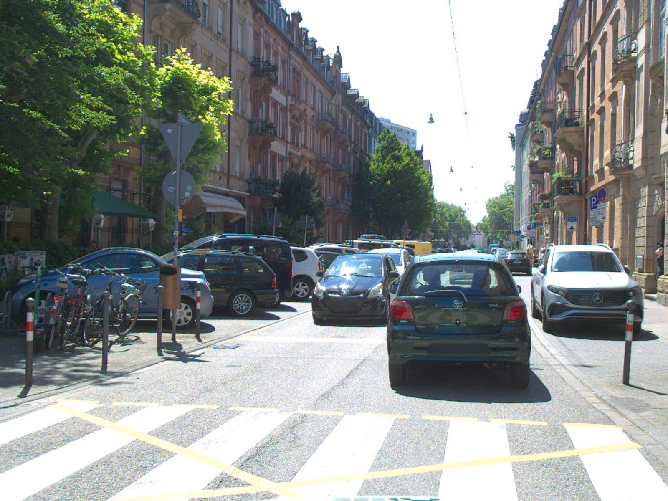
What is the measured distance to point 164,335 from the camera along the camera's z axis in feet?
39.6

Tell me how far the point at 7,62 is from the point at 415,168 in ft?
208

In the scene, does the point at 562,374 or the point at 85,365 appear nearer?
the point at 562,374

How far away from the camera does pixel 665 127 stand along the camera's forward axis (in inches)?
759

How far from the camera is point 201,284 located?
1334 cm

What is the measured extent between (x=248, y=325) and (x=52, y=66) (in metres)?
6.09

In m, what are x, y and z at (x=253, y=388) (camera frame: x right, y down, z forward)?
(-0.92, 1.49, 7.71)

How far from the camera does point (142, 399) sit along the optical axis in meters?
7.14

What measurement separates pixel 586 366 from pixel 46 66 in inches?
368

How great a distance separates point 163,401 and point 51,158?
8604 millimetres

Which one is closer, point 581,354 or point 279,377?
point 279,377

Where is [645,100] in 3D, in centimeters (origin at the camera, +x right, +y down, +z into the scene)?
(1033, -473, 2208)

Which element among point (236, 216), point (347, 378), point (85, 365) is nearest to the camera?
point (347, 378)

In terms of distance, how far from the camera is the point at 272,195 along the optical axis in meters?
45.2

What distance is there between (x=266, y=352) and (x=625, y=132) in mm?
20363

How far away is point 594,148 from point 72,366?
101 feet

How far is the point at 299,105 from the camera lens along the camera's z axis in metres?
53.2

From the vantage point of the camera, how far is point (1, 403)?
22.1 feet

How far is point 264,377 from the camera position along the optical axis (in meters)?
8.37

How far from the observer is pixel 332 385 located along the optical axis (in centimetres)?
774

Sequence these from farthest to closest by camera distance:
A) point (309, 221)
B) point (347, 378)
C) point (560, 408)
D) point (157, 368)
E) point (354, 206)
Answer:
point (354, 206), point (309, 221), point (157, 368), point (347, 378), point (560, 408)

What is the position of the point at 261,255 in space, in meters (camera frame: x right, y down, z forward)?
(-1.78, 0.12, 16.52)

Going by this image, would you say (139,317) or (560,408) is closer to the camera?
(560,408)
